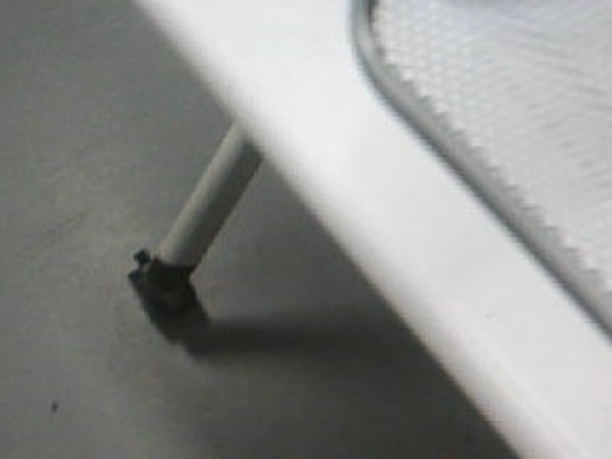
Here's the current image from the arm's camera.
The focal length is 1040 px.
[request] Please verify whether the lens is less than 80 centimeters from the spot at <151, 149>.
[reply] No
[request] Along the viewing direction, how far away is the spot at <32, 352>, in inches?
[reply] 44.6 inches
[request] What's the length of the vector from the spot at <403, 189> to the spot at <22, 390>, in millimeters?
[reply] 887 millimeters
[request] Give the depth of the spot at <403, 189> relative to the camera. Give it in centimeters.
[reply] 30.6 centimeters
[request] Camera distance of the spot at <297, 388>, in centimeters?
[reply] 107.3 centimeters
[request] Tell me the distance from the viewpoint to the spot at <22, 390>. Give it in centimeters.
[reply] 111.4 centimeters
